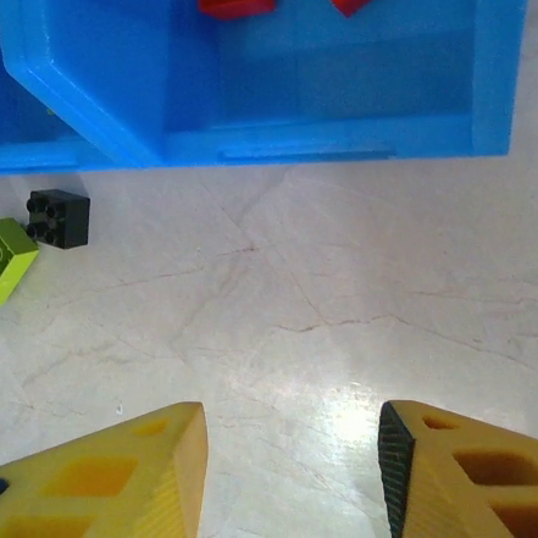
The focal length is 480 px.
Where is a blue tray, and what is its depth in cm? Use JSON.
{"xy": [165, 86], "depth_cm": 21.4}
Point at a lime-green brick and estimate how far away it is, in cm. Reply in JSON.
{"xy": [3, 254], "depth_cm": 31.8}
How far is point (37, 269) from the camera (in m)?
0.338
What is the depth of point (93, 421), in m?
0.344
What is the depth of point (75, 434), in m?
0.354
